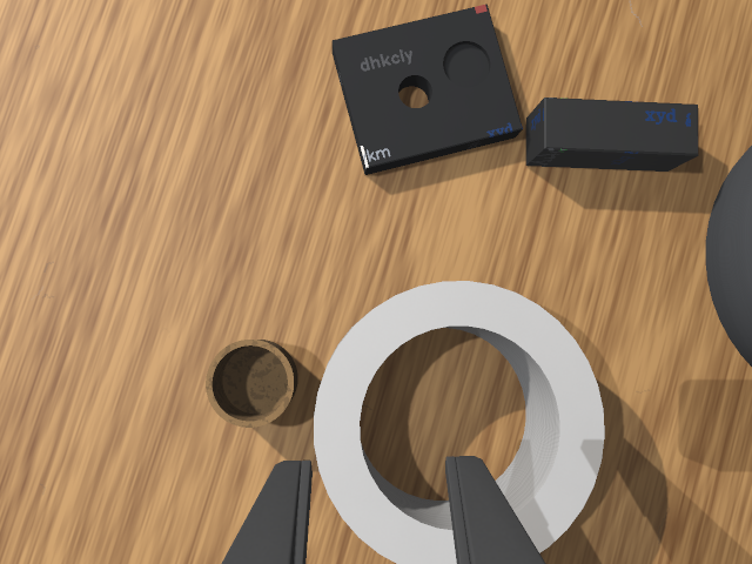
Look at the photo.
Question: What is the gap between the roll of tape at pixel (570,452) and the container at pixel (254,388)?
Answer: Around 1.0cm

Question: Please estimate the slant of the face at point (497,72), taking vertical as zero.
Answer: Around 90 degrees

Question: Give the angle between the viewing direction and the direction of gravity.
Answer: Around 6 degrees

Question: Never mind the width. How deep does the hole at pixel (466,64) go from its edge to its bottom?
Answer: Around 0.3cm

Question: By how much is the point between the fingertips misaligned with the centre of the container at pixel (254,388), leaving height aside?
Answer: Around 4.3cm

